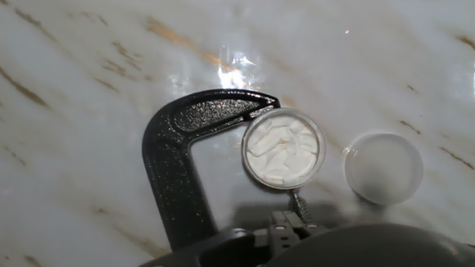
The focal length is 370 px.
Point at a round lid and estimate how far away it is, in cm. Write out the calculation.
Position in the image: (383, 162)
Edges: (345, 169), (422, 169)
Apparent size = 422 − 345 = 77 px
True size ≈ 7.1 cm
Depth = focal length × true size ÷ apparent size = 370 × 7.1 ÷ 77 = 34.1 cm
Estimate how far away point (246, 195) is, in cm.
35.8
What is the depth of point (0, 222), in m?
0.366
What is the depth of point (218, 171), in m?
0.360
